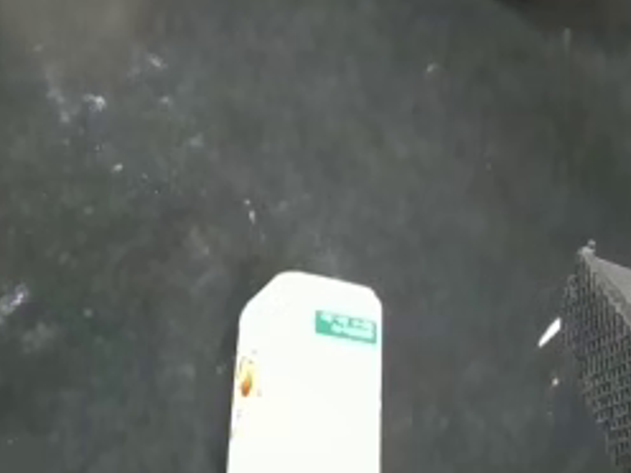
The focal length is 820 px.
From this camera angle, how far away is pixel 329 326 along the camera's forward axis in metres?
0.285

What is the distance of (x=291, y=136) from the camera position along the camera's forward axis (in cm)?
36.3

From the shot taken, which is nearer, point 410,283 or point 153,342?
point 153,342

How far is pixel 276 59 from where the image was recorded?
37.7 cm

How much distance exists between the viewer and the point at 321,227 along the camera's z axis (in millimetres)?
351

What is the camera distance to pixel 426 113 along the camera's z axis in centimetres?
40.4

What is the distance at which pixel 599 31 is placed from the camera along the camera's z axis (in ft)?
1.588

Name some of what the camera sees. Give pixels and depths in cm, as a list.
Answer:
- green label [347,329]: 28.7 cm

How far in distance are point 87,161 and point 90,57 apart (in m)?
0.048

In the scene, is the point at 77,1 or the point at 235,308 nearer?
the point at 235,308

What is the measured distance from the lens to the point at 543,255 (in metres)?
0.399

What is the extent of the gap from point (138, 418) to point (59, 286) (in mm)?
56

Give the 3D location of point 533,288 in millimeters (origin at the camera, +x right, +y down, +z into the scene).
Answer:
(96, 25, 388)

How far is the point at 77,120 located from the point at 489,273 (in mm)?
191

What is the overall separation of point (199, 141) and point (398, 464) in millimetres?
152

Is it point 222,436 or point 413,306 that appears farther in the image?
point 413,306

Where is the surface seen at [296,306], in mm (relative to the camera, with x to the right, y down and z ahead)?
(-7, 24, 283)

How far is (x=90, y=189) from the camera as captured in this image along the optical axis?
1.016ft
